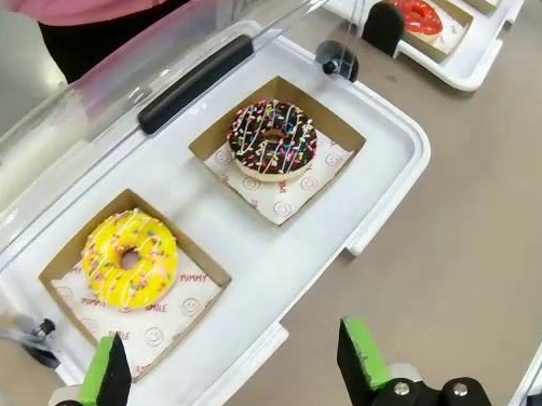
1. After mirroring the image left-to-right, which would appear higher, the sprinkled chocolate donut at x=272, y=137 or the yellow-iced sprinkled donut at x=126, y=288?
the sprinkled chocolate donut
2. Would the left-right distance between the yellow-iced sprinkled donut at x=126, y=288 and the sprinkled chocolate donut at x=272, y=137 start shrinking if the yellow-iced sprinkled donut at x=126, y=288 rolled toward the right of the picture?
yes
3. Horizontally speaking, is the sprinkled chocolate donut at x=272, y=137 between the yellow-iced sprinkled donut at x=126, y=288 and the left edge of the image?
no
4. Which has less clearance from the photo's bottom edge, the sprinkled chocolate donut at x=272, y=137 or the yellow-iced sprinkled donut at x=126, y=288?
the yellow-iced sprinkled donut
